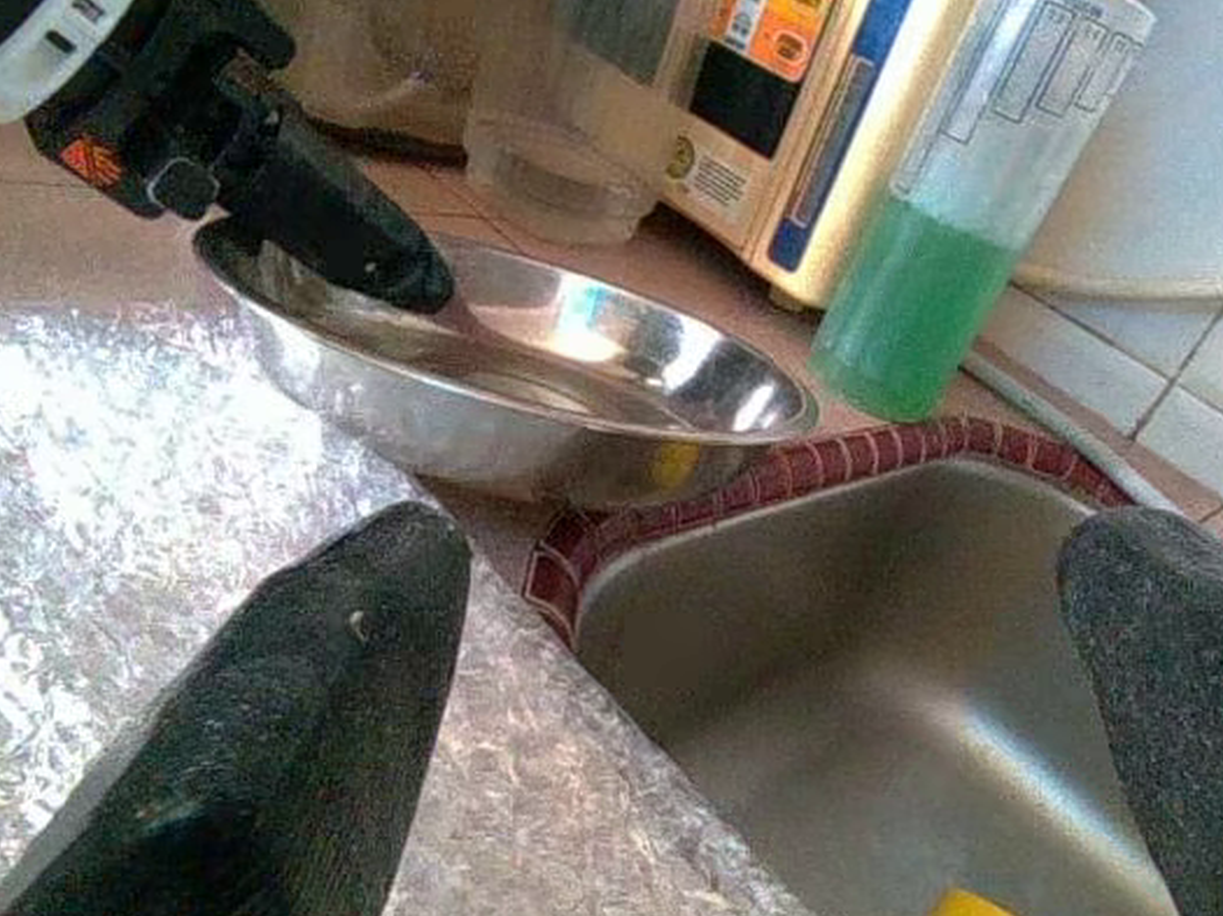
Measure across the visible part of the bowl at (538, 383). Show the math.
True size ~ 12.5 cm
Opposite edges: (232, 294), (764, 450)
Apparent size = sqrt((764 - 232)**2 + (450 - 294)**2) = 554 px
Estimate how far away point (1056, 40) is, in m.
0.325
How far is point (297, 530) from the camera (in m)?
0.180
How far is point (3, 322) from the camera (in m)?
0.202
